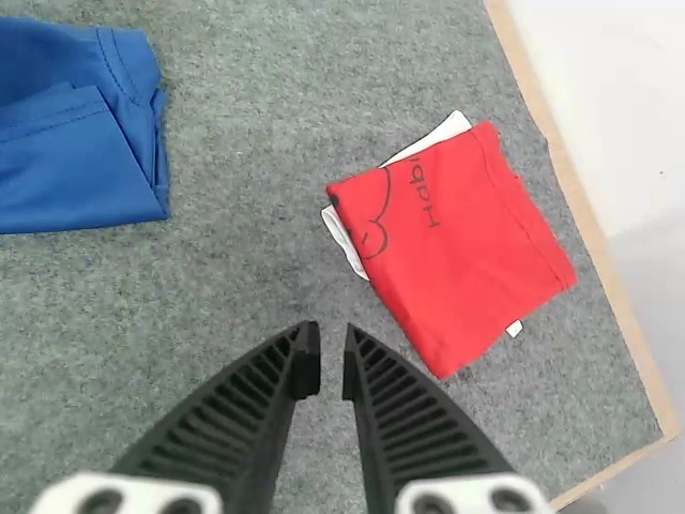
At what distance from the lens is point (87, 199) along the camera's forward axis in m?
0.257

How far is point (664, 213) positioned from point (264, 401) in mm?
479

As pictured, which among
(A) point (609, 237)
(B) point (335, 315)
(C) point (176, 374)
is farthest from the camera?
(A) point (609, 237)

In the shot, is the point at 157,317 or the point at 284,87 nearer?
the point at 157,317

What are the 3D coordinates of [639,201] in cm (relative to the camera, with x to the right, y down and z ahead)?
(28.1, -5.4, 47.4)

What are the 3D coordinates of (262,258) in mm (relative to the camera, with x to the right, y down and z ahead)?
(-58, 1, 312)

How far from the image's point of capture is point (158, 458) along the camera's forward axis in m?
0.081

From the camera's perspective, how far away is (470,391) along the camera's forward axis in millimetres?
349

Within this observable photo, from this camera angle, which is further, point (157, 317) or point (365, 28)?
point (365, 28)

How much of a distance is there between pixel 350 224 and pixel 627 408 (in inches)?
11.78

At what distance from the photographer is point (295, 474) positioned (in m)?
0.273

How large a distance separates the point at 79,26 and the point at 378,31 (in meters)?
0.242

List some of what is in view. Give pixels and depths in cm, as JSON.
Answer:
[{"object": "folded red shirt", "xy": [460, 258], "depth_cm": 34.1}]

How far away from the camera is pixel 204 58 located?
34.5 cm

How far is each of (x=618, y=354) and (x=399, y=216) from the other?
0.845 feet

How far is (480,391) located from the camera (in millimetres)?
353

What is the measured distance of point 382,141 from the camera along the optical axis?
0.392m

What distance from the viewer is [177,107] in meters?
0.321
